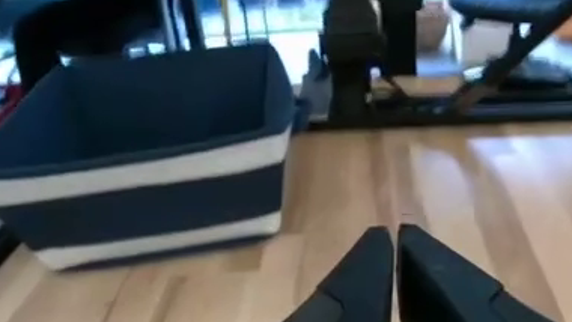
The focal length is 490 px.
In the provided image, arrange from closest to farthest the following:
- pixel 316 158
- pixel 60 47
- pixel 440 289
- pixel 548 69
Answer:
pixel 440 289
pixel 316 158
pixel 548 69
pixel 60 47

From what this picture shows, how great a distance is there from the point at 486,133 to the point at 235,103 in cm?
34.9

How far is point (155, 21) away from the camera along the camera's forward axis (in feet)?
9.275

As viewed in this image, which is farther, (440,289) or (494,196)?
(494,196)

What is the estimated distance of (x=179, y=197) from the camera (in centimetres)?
46.3

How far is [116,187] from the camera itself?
1.469 feet

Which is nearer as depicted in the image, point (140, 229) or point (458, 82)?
point (140, 229)

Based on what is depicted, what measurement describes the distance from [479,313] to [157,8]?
9.732 feet

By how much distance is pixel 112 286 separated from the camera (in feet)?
1.543

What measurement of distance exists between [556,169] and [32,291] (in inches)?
22.52

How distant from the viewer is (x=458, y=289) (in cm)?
7.1

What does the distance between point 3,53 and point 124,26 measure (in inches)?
50.97

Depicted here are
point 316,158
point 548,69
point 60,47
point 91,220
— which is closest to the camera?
point 91,220

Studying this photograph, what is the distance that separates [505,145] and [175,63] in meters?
0.457

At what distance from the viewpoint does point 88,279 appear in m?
0.483

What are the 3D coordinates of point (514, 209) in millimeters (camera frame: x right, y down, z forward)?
(241, 52, 492)

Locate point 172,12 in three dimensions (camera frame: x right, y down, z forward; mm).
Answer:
(-627, -828, 2803)

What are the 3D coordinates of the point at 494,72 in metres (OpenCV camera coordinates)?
(0.305, -0.129, 0.686)

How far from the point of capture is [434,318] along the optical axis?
2.84 inches

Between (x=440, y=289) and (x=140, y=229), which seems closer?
(x=440, y=289)

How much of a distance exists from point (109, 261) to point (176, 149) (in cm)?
15.1

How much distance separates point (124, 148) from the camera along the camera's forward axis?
2.376 ft

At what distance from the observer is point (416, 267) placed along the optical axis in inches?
3.27
